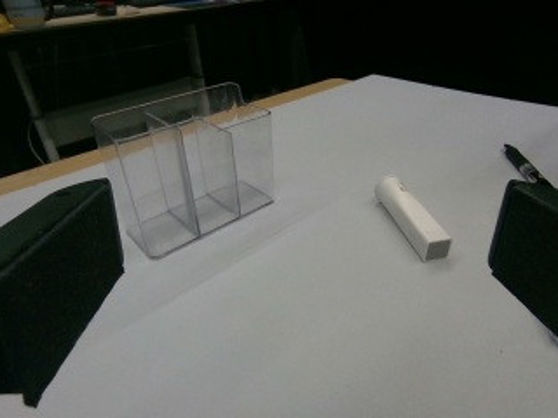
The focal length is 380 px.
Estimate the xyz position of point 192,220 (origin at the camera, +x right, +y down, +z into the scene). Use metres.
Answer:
(-0.070, 0.009, 0.308)

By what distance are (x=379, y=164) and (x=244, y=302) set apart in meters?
0.23

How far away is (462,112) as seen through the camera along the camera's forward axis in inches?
20.99

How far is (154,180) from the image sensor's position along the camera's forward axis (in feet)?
0.90

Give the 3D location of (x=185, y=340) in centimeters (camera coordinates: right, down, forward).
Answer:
(-5.7, 8.1, 23.2)

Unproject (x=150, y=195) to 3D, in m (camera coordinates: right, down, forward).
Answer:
(-0.094, -0.010, 0.278)

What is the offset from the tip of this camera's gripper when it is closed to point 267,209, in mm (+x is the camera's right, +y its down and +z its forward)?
(-15, 5, 245)

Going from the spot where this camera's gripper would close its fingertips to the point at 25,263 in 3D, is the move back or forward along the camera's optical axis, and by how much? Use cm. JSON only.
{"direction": "back", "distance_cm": 4.5}

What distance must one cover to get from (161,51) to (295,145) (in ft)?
6.90

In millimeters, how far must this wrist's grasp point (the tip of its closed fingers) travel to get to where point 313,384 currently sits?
138

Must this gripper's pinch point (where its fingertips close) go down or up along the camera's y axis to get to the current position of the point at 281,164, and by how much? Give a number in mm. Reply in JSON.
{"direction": "up", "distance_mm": 46}

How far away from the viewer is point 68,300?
0.241 ft

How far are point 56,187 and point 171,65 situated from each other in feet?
6.99

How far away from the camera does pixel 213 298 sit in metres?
0.26

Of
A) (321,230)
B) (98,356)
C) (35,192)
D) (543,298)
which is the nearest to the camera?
(543,298)

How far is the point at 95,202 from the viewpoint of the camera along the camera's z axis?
8.2cm

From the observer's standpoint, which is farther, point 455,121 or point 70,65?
point 70,65

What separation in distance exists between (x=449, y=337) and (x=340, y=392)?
0.248 ft

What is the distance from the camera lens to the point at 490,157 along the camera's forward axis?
1.360 ft

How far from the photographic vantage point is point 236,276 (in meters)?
0.28

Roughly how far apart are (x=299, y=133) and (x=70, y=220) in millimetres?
449

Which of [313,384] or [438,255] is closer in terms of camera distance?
[313,384]

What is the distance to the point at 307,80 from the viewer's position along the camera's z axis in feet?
5.55

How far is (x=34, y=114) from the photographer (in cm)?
153.9

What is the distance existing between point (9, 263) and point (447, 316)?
239 millimetres

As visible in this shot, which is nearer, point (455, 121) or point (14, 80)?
point (455, 121)

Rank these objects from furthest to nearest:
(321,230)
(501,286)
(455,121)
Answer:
1. (455,121)
2. (321,230)
3. (501,286)
